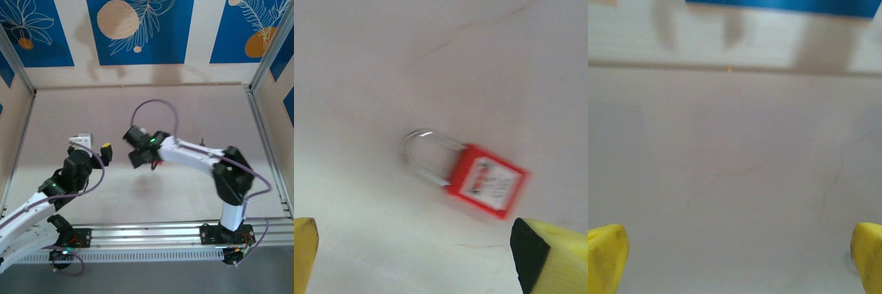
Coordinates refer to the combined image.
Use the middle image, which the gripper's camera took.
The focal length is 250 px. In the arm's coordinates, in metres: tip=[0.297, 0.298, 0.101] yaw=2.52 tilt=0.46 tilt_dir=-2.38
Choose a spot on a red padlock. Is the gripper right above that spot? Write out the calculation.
Red padlock: pixel (487, 180)
Where the gripper would land: (403, 185)
Gap right in the picture ≈ 0.056 m
Gap up in the picture ≈ 0.007 m
Picture right, in the arm's axes = (cos(yaw), sin(yaw)) = (cos(2.52), sin(2.52)) = (-0.813, 0.582)
Picture up, in the arm's axes = (-sin(yaw), cos(yaw)) = (-0.582, -0.813)
Move = gap right · picture right + gap up · picture up = 0.056 · (-0.813, 0.582) + 0.007 · (-0.582, -0.813) = (-0.050, 0.027) m
New position = tip + move = (0.297, 0.298) + (-0.050, 0.027) = (0.247, 0.325) m
Length of the move = √((-0.050)² + 0.027²) = 0.057 m
Lined up (within 0.02 m)? 0.057 ≥ 0.02, so no
